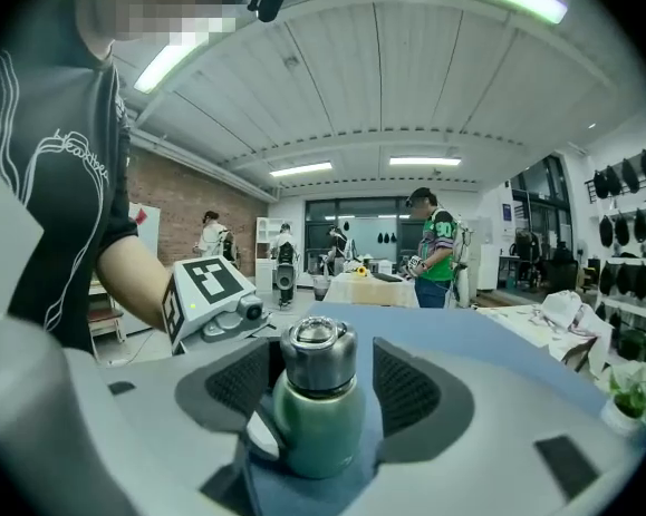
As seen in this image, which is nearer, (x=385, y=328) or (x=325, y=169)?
(x=385, y=328)

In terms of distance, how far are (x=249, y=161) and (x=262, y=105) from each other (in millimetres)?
1282

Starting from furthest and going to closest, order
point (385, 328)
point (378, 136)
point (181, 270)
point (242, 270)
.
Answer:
point (242, 270), point (378, 136), point (385, 328), point (181, 270)

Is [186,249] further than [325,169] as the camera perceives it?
No

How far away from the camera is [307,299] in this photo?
3.627 metres

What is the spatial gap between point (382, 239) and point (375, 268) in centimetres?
89.0

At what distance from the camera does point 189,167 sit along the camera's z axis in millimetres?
2315

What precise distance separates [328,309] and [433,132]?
297.6 cm

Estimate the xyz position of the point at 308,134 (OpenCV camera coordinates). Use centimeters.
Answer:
(-22.2, -196.6, 230.8)

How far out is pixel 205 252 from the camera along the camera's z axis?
2203mm

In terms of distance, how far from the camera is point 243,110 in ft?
5.550

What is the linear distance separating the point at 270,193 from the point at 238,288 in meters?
4.925

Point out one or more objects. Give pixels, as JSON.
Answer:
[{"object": "steel lid", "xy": [318, 358]}]

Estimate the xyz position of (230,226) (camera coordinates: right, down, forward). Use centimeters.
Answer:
(-209.1, -70.7, 347.7)

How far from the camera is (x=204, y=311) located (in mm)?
119

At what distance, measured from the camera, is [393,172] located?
3.454 metres

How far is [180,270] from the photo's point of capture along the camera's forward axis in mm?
127

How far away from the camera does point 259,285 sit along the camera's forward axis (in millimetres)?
3985
